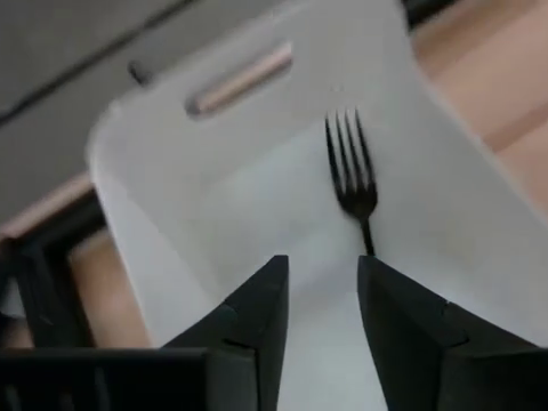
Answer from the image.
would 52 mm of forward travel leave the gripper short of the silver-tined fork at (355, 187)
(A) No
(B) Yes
B
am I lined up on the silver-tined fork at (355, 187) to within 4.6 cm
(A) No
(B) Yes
B
